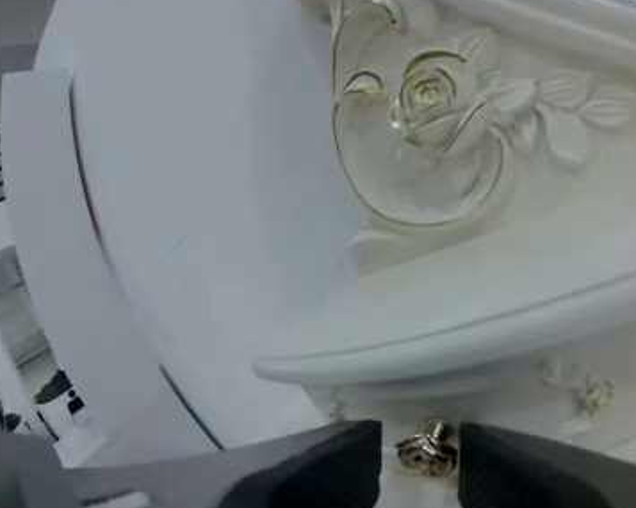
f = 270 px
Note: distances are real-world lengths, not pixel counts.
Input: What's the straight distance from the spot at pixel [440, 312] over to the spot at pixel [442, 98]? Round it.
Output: Looks like 13 centimetres.
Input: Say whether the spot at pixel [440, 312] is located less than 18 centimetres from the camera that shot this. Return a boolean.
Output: true
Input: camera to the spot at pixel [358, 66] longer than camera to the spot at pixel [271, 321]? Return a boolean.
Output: false
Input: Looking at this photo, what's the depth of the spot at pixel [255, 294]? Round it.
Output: Looks like 39 centimetres.
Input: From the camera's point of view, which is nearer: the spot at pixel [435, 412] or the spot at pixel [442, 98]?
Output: The spot at pixel [435, 412], by the look of it.
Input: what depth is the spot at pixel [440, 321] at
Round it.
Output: About 7 centimetres.
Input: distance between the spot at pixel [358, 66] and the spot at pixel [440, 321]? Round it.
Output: Approximately 20 centimetres.
